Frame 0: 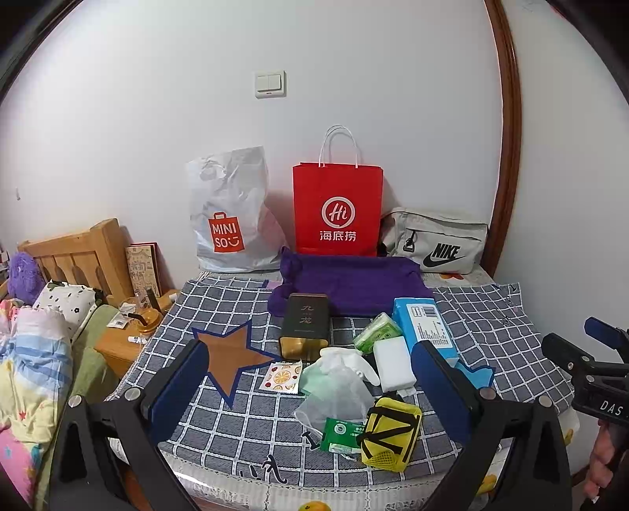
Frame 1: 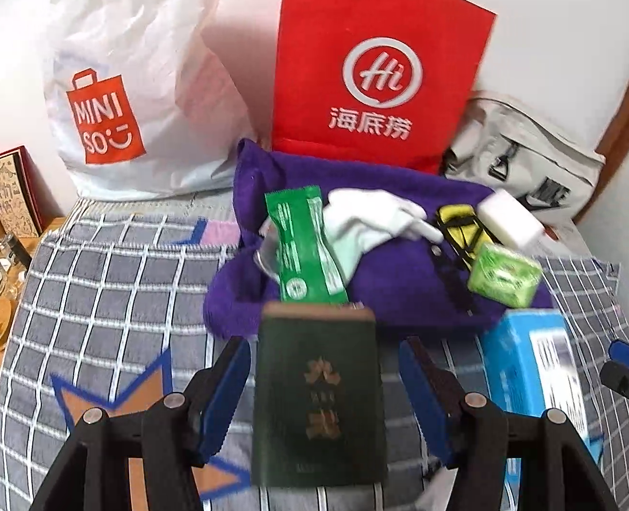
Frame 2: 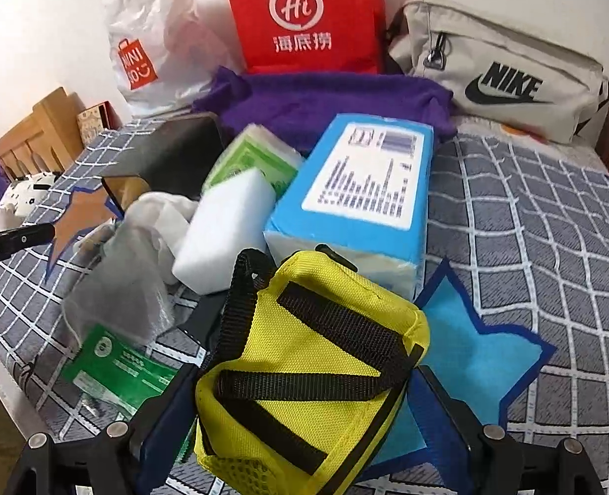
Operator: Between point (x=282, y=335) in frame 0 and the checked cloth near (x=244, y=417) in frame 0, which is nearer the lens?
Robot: the checked cloth near (x=244, y=417) in frame 0
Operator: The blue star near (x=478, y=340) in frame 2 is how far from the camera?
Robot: 16.0 cm
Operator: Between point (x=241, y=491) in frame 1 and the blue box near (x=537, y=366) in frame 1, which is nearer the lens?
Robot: point (x=241, y=491) in frame 1
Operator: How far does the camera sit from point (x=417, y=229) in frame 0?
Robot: 61.2 cm
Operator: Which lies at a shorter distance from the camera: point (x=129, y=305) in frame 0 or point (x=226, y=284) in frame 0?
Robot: point (x=226, y=284) in frame 0
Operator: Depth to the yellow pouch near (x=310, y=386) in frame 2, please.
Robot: 10.0 cm
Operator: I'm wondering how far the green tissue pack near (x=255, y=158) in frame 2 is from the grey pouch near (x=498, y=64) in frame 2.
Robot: 37.2 cm
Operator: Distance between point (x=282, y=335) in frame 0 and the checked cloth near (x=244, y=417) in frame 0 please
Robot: 14.2 cm
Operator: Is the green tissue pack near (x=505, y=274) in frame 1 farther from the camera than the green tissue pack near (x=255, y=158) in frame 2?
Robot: yes
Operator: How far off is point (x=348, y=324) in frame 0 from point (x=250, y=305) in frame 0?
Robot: 22.0 cm
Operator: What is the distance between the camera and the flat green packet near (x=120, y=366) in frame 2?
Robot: 17.7 cm
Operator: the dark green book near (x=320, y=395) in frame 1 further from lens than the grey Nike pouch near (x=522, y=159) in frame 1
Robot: no
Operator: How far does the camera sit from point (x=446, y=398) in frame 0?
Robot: 7.0 cm
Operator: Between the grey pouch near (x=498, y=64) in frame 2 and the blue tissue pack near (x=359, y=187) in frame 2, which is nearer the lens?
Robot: the blue tissue pack
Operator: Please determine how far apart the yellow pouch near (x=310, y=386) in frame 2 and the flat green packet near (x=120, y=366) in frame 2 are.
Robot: 15.8 cm
